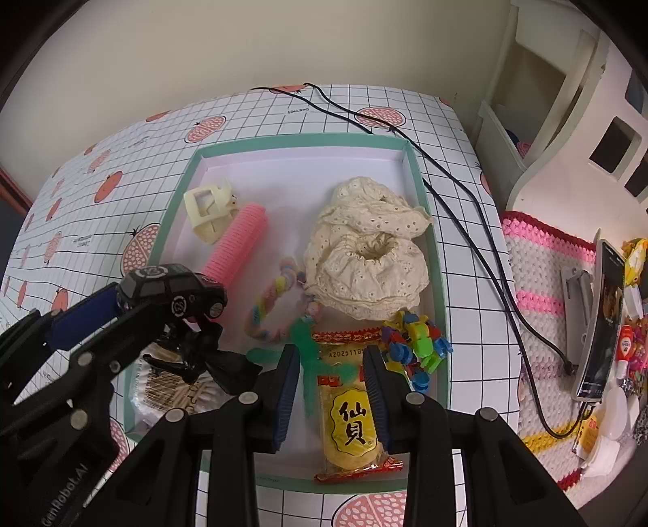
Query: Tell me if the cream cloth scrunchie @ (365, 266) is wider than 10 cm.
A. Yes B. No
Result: B
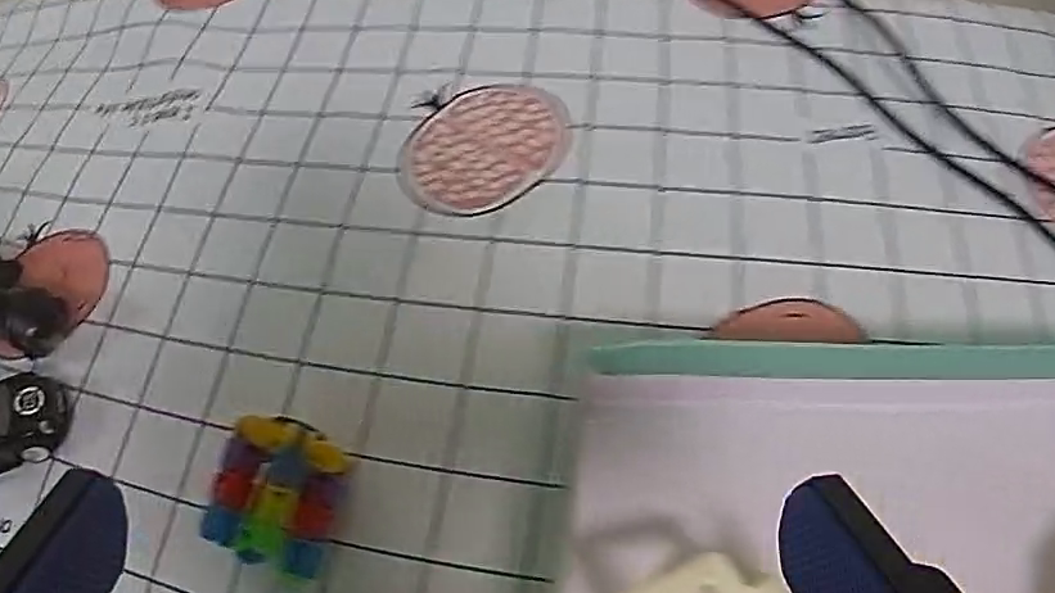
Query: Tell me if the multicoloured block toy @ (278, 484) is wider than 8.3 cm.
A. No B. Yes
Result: A
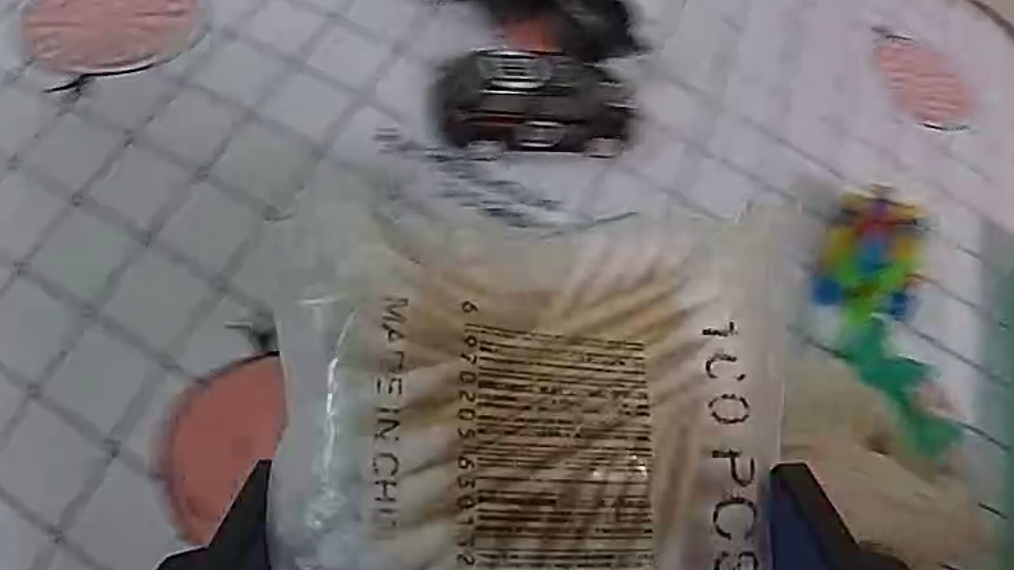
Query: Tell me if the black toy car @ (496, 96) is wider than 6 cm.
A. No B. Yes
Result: A
